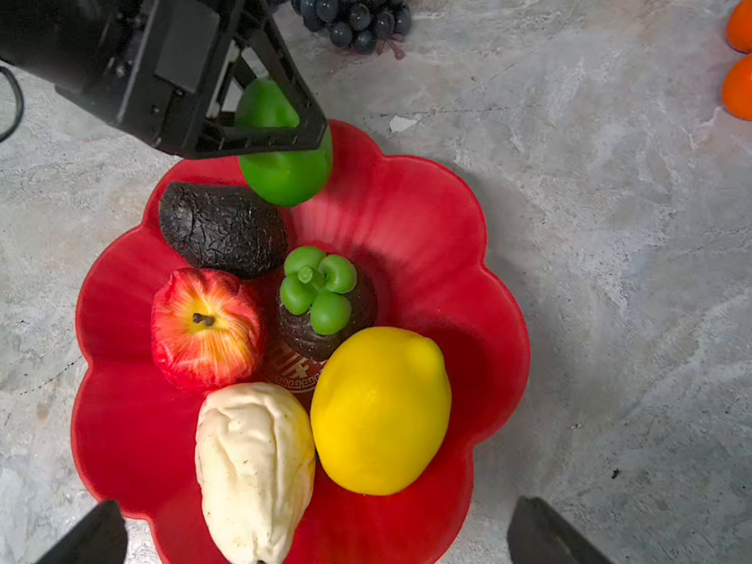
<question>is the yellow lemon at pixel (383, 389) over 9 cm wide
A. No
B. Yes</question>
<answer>A</answer>
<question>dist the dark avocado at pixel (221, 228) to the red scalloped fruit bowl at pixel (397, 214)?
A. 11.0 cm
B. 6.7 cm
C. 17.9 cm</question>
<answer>A</answer>
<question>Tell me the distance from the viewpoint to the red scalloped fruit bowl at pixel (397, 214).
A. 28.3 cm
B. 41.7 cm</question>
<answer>A</answer>
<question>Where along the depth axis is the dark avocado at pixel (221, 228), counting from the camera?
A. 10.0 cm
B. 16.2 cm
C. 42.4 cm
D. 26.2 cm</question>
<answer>D</answer>
